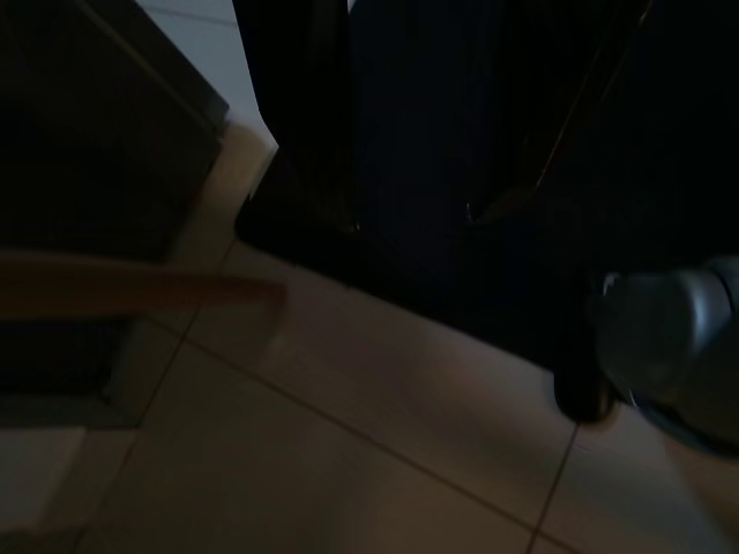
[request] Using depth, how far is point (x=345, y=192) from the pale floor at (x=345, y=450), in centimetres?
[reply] 56.7 centimetres.
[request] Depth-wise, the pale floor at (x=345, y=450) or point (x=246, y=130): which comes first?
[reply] The pale floor at (x=345, y=450).
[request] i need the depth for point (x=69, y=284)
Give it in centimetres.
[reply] 33.5 centimetres.
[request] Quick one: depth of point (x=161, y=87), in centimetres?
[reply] 68.1 centimetres.
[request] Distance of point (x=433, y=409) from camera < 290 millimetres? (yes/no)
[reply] No.
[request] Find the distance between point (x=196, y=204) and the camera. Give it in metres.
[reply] 0.807 metres.
